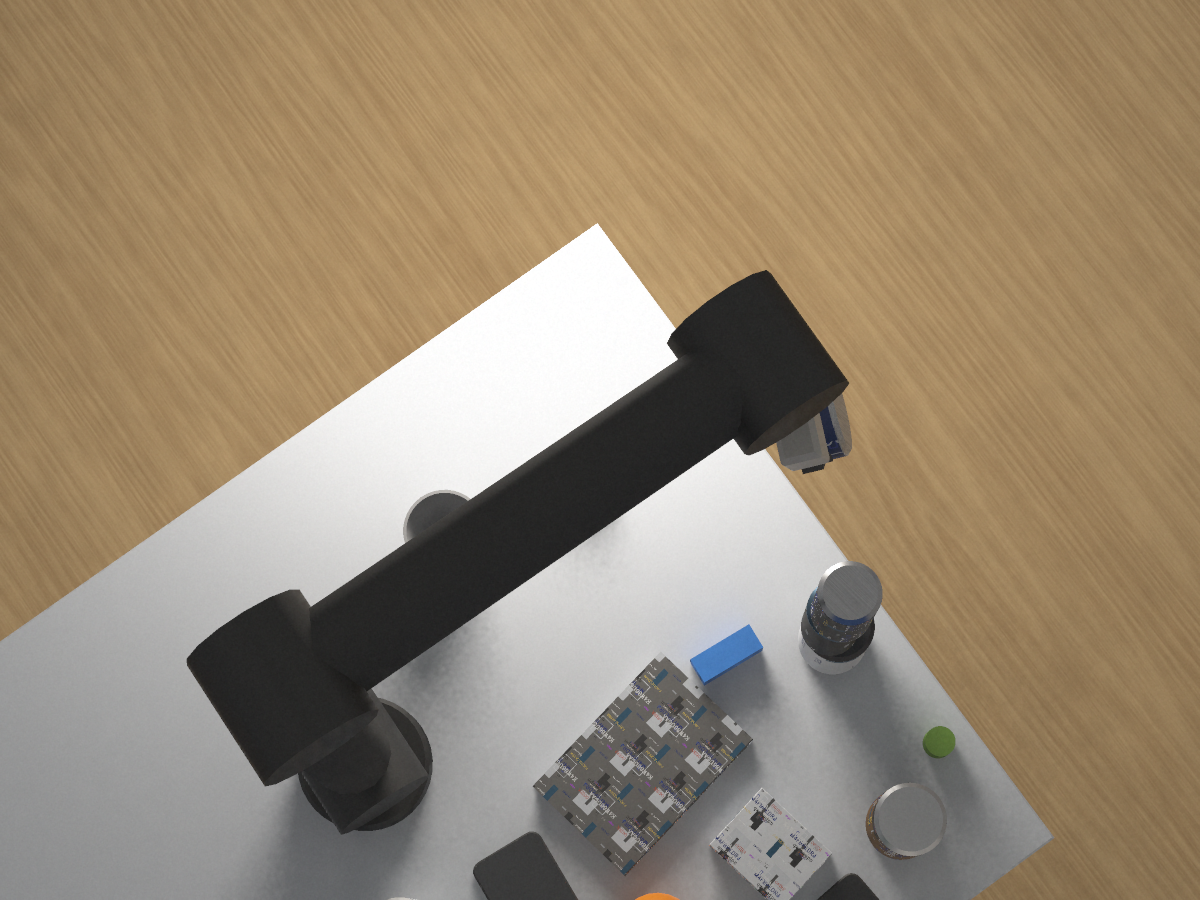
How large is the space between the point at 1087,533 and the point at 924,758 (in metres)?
0.894

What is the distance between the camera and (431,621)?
1825 millimetres

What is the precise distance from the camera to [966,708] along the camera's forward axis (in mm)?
3216

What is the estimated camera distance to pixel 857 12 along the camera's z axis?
133.61 inches

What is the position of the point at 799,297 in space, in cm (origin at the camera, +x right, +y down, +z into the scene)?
(26.0, -19.9, 332.4)

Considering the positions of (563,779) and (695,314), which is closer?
(695,314)

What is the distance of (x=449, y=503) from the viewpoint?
2.449 metres

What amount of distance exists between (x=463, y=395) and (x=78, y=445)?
3.187 ft

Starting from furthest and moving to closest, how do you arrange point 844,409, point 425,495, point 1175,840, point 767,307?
point 1175,840 → point 425,495 → point 844,409 → point 767,307

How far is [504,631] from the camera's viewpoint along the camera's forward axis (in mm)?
2473

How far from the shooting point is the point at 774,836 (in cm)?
239.9

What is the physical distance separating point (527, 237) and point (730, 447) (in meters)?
0.924

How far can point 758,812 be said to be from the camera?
2404mm

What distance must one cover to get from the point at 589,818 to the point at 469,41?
4.407ft

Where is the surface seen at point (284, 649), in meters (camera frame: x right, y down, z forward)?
(-0.221, 0.140, 1.786)

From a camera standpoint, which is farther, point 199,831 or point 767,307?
point 199,831

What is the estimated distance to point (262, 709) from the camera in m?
1.777
